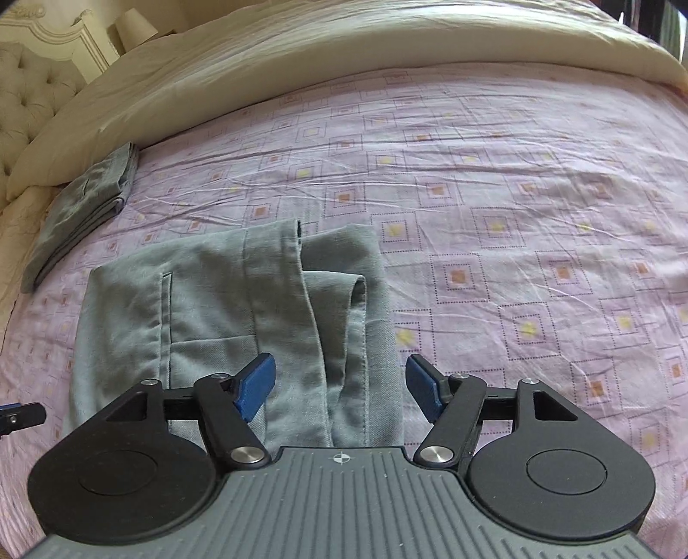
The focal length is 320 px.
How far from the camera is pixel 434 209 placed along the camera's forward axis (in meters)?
0.239

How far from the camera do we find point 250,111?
43.1cm

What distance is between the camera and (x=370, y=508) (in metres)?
0.044

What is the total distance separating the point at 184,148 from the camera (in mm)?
433

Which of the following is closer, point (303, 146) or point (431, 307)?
point (431, 307)

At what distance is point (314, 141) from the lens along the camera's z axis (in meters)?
0.330

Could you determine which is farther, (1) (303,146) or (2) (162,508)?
(1) (303,146)

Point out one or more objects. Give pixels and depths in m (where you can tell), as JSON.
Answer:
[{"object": "tufted headboard", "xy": [30, 108]}, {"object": "cream duvet", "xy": [301, 56], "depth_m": 0.391}, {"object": "bed", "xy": [516, 181], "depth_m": 0.234}]

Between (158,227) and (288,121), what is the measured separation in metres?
0.214

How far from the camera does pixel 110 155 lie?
443mm

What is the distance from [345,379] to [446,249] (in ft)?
0.376

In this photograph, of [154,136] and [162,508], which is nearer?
[162,508]

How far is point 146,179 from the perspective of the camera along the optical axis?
0.416 meters

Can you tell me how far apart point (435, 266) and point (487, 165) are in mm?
123

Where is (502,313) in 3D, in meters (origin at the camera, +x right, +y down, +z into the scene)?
(0.101, 0.018, 0.181)

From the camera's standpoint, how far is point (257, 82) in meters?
0.417

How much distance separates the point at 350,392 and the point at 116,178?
474 millimetres

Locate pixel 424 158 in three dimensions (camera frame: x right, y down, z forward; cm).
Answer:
(7.8, -11.7, 27.3)
